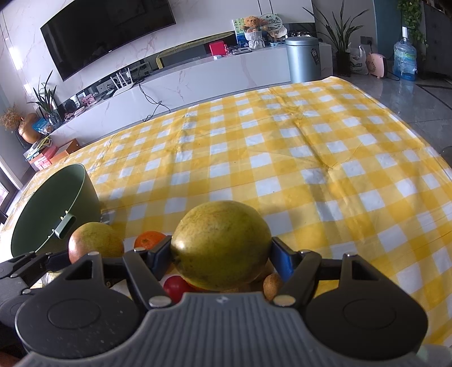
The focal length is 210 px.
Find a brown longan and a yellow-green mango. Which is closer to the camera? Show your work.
Brown longan: pixel (271, 285), depth ≈ 16.2 cm
Yellow-green mango: pixel (220, 243), depth ≈ 11.1 cm
Comparison: 11.1 < 16.2
Closer: yellow-green mango
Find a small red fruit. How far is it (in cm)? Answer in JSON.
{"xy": [176, 286], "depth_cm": 18.1}
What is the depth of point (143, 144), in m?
0.45
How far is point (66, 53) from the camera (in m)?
1.22
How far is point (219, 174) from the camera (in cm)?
30.8
